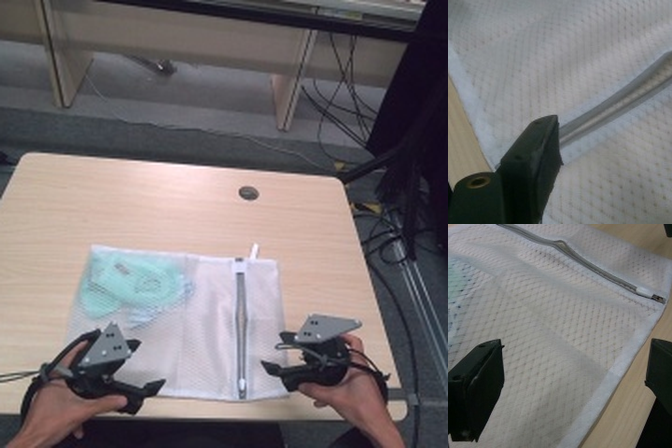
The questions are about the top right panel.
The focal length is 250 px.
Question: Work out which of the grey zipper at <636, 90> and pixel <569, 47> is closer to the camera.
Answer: The grey zipper at <636, 90>

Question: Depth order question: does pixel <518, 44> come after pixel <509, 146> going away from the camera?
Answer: Yep

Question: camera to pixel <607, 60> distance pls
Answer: About 19.6 centimetres

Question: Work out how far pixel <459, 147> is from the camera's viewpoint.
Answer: About 18.1 centimetres

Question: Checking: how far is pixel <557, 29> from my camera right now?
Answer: About 21.7 centimetres

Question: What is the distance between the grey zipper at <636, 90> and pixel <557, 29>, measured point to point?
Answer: About 8.7 centimetres

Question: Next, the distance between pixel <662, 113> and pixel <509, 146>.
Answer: About 10.6 centimetres

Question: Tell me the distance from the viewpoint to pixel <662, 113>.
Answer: About 16.7 centimetres

